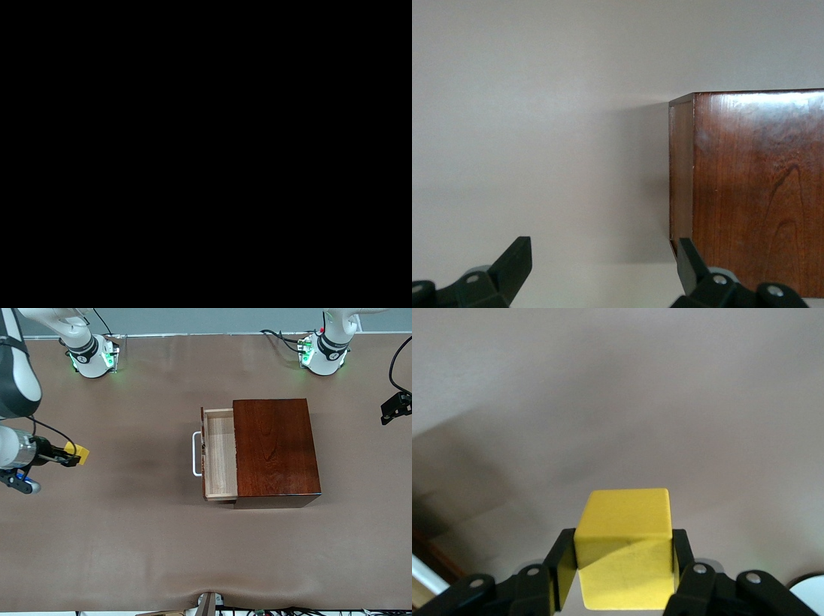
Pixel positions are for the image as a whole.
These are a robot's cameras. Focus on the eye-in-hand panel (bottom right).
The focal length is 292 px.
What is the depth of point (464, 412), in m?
0.434
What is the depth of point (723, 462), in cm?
47.2
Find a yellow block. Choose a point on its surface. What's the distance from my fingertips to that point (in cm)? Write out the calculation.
Where the fingertips would meet: pixel (624, 543), depth: about 16.4 cm
Yellow block: pixel (625, 553), depth: about 13.9 cm
Forward = object depth - fingertip depth = 13.9 - 16.4 = -2.5 cm
Right of the fingertips: about 0.2 cm
Down from the fingertips: about -0.4 cm
Distance = sqrt(forward^2 + right^2 + down^2) = sqrt((-2.5)^2 + 0.2^2 + (-0.4)^2) = 2.5 cm
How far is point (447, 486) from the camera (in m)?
0.489
